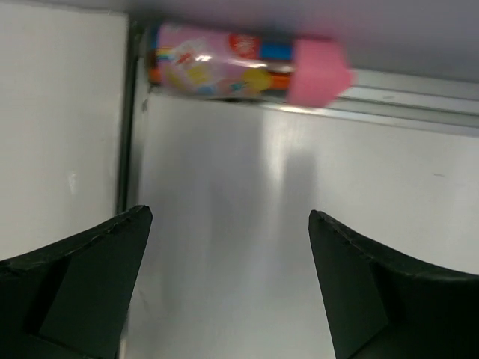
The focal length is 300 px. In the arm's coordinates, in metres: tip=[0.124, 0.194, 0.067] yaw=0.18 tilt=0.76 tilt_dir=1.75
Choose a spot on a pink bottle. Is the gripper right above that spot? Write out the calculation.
Pink bottle: pixel (247, 63)
Where the gripper would land: (232, 194)
Offset right in the image: about 0.010 m
Offset up in the image: about 0.085 m
Image right, in the arm's axes = (cos(yaw), sin(yaw)) = (cos(0.18), sin(0.18)) = (0.984, 0.179)
Image up, in the arm's axes = (-sin(yaw), cos(yaw)) = (-0.179, 0.984)
Move = offset right * image right + offset up * image up = 0.010 * (0.984, 0.179) + 0.085 * (-0.179, 0.984) = (-0.005, 0.085) m
Target = tip + move = (0.124, 0.194) + (-0.005, 0.085) = (0.119, 0.279) m
Distance to move = sqrt((-0.005)^2 + 0.085^2) = 0.085 m
Lined up (within 0.02 m)? 0.085 >= 0.02, so no
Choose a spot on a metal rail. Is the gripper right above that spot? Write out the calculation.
Metal rail: pixel (419, 93)
Where the gripper would land: (232, 194)
Offset right in the image: about 0.133 m
Offset up in the image: about 0.072 m
Image right, in the arm's axes = (cos(yaw), sin(yaw)) = (cos(0.18), sin(0.18)) = (0.984, 0.179)
Image up, in the arm's axes = (-sin(yaw), cos(yaw)) = (-0.179, 0.984)
Move = offset right * image right + offset up * image up = 0.133 * (0.984, 0.179) + 0.072 * (-0.179, 0.984) = (0.118, 0.095) m
Target = tip + move = (0.124, 0.194) + (0.118, 0.095) = (0.242, 0.289) m
Distance to move = sqrt(0.118^2 + 0.095^2) = 0.151 m
Lined up (within 0.02 m)? 0.151 >= 0.02, so no
